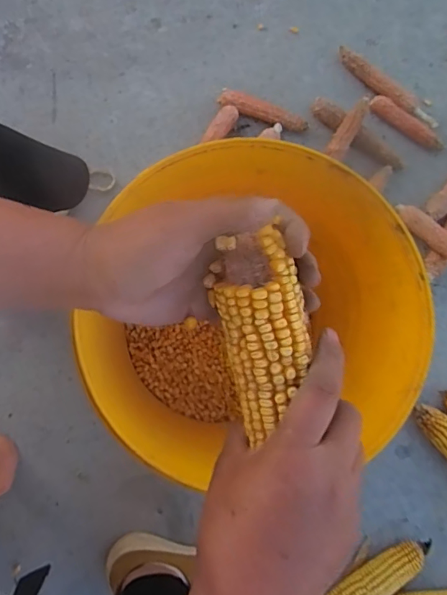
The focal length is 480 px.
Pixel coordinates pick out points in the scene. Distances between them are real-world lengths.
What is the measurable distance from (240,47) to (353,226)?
47.6cm

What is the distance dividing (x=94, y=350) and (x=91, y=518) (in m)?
0.37

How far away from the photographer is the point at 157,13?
768 millimetres

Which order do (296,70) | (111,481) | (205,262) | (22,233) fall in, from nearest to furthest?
(22,233) → (205,262) → (111,481) → (296,70)

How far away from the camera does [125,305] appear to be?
276 millimetres

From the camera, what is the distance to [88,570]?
0.67m

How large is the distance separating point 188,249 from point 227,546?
0.15m

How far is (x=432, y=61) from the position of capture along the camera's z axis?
835mm

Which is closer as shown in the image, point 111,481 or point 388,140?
point 111,481

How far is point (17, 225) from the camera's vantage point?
25.5 cm

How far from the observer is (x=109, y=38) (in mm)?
754

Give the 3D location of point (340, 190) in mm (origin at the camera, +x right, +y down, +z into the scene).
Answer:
(108, -101, 451)

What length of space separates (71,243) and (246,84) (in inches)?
25.04

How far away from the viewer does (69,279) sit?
26.0cm

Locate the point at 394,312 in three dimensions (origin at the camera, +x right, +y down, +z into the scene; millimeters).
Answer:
(161, 12, 472)

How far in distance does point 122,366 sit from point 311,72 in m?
0.59

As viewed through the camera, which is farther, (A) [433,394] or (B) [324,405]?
(A) [433,394]

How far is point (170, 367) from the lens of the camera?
63.8 centimetres

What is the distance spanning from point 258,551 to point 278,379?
0.276 ft

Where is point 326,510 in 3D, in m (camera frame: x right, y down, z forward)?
(0.051, 0.106, 0.258)

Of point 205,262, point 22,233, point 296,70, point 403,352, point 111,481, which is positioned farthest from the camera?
point 296,70

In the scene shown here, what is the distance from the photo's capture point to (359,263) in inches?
20.14

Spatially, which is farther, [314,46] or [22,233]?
[314,46]
